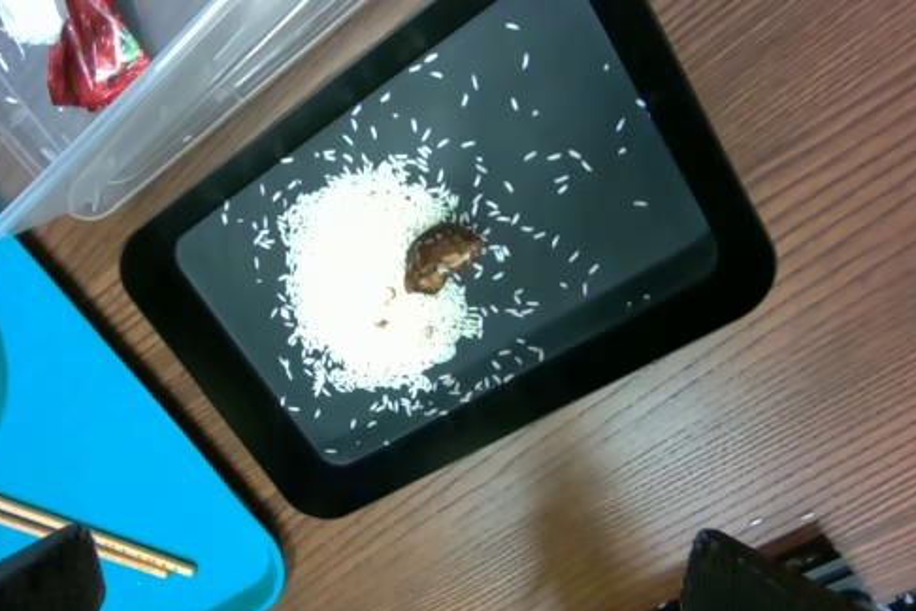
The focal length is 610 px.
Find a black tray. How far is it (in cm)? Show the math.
Location: (685, 261)
Edge pixels: (187, 365), (696, 103)
Size in the image = √((696 - 187)² + (365 - 103)²) = 572 px
Actual size ≈ 28.0 cm
Distance from the camera = focal length × actual size / size in the image = 610 × 28.0 / 572 = 29.9 cm
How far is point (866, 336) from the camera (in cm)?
30.4
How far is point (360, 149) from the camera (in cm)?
30.8
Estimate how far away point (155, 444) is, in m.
0.389
